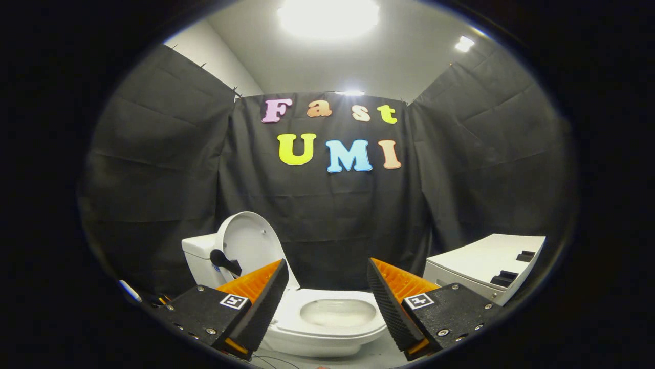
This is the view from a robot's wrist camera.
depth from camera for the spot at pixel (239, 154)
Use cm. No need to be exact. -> 114 centimeters.
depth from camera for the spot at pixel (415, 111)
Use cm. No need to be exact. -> 132 centimeters.
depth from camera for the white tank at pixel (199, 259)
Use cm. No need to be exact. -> 31 centimeters.
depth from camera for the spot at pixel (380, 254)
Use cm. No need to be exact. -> 120 centimeters.
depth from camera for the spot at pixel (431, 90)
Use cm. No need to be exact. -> 106 centimeters.
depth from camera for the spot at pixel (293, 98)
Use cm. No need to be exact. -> 138 centimeters.
